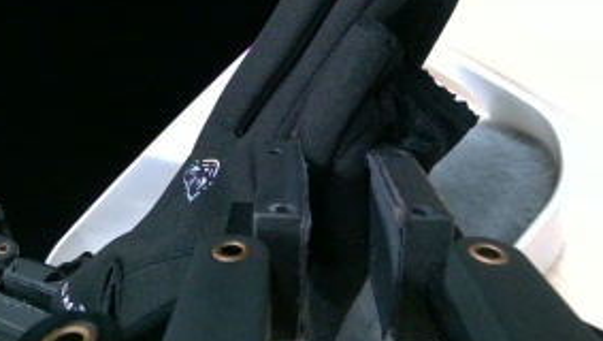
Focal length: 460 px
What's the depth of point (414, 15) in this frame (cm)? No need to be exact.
11
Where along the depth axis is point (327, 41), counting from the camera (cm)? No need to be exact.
11
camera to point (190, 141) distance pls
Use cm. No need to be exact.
31
